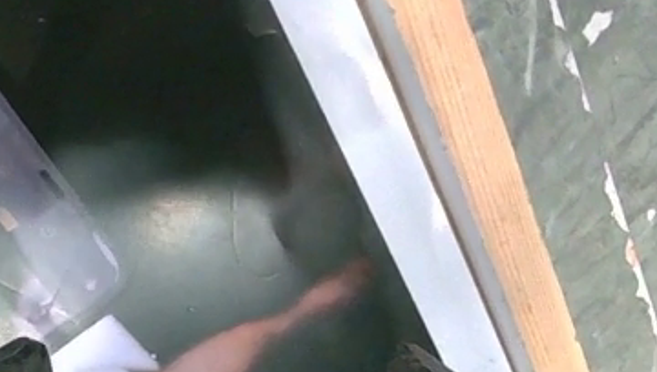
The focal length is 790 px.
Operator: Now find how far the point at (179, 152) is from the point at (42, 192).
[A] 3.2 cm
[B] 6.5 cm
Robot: [A] 3.2 cm
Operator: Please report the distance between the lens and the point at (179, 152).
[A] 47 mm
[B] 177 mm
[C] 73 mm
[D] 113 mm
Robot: [B] 177 mm
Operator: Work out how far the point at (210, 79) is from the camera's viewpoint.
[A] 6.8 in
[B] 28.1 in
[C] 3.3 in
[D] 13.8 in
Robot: [A] 6.8 in
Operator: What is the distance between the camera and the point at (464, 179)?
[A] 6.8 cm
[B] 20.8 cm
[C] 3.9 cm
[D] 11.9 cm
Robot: [B] 20.8 cm
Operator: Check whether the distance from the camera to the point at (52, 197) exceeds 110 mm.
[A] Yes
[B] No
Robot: [A] Yes
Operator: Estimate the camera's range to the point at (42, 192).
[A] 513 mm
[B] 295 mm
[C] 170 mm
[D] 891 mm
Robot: [C] 170 mm
